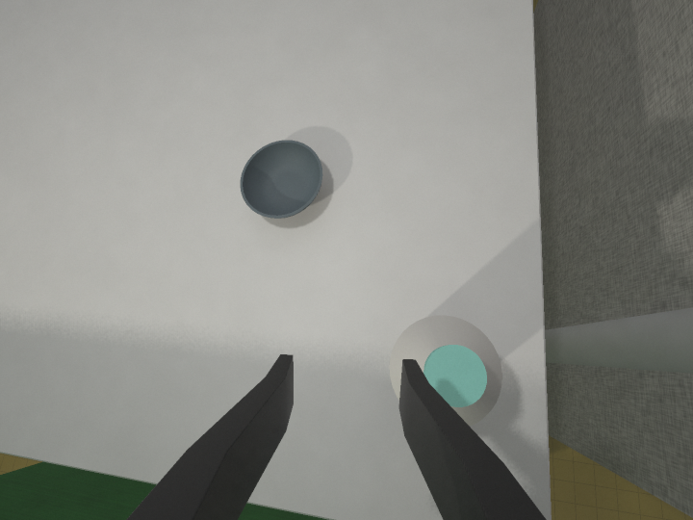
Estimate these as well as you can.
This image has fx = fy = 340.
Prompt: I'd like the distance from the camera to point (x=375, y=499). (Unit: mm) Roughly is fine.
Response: 303

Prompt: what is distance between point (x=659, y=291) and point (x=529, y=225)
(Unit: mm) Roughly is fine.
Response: 333

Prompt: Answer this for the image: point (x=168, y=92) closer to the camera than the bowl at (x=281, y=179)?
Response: No

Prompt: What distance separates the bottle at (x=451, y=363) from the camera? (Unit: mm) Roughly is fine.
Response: 173

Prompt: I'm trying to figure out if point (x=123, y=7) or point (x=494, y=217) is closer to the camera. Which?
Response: point (x=494, y=217)

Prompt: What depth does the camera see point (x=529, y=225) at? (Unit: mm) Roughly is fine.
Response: 343

